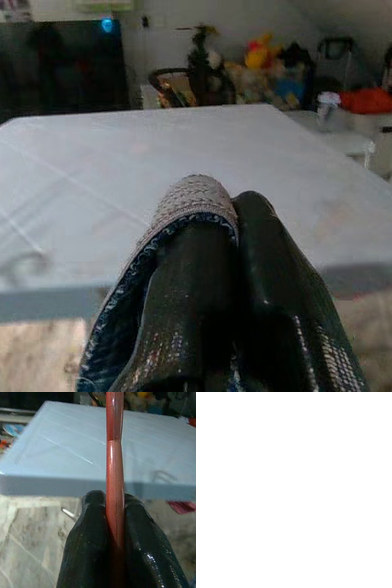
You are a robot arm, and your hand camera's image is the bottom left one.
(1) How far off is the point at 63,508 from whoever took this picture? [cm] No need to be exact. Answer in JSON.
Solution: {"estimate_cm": 122}
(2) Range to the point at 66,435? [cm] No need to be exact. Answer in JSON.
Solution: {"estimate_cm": 43}
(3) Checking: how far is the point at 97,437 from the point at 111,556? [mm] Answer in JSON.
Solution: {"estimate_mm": 426}
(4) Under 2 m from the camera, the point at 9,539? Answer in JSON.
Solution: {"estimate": true}
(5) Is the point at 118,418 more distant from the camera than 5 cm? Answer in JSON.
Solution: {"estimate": true}
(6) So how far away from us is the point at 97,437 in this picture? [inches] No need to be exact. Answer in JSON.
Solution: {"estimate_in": 18}
